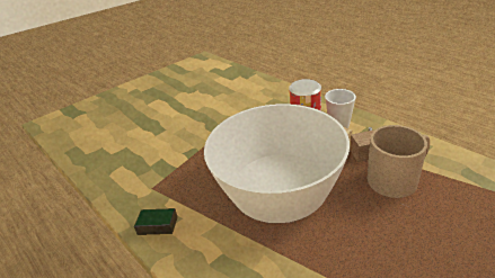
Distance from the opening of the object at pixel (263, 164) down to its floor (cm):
10.0
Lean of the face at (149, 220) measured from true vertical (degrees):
88
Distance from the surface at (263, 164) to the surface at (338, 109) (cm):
20.0
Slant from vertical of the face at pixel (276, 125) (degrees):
18
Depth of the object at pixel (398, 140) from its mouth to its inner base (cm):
9.0
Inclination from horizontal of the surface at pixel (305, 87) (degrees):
1
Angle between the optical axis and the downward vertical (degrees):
54
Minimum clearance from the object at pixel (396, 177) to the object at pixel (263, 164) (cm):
4.0
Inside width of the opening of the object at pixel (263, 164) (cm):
23.7
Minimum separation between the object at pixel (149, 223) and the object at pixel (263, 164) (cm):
8.6
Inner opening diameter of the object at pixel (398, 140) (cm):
8.4
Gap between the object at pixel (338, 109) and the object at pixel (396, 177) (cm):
12.1
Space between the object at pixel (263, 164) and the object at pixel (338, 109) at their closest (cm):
7.9
